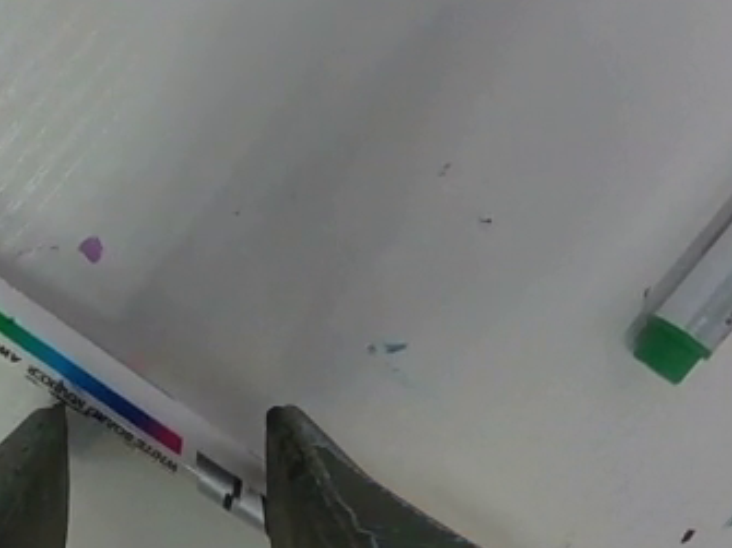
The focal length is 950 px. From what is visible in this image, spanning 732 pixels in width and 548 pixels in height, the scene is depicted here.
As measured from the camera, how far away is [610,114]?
16.0 cm

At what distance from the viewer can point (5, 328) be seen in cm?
13.2

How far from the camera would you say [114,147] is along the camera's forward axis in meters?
0.135

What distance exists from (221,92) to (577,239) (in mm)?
64

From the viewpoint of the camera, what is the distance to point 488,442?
17.1 centimetres

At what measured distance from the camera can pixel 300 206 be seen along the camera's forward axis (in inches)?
5.80

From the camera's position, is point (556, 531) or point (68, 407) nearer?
point (68, 407)

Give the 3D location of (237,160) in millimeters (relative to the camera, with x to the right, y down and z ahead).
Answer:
(-20, -17, 142)

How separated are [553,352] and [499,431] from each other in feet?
0.054

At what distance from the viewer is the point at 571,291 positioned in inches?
6.59

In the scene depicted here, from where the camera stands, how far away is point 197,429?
5.89 inches

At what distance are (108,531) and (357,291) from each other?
58 mm

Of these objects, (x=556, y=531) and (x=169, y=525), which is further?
(x=556, y=531)

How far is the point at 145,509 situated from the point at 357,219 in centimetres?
6.0

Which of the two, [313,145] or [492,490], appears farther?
[492,490]

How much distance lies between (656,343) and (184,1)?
9.5cm

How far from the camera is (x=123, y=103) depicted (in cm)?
13.4

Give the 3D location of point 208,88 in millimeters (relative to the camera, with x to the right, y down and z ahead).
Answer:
(-23, -27, 137)

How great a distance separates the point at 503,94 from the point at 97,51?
62 mm

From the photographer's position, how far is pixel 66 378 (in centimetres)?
13.8

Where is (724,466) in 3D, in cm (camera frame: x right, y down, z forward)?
(6.5, 3.6, 18.9)
